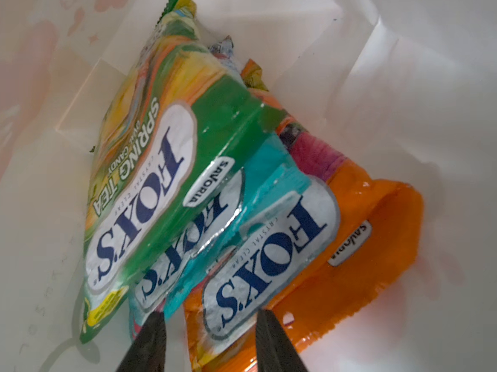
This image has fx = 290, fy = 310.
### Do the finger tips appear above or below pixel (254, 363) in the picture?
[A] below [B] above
B

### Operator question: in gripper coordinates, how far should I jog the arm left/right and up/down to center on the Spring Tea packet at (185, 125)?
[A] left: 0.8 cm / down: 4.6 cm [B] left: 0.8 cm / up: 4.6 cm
B

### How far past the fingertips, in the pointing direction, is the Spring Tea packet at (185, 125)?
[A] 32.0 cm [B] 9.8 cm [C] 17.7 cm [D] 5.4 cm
D

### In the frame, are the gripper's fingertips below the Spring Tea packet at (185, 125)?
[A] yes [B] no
A

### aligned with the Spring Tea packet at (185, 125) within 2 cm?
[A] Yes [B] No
B

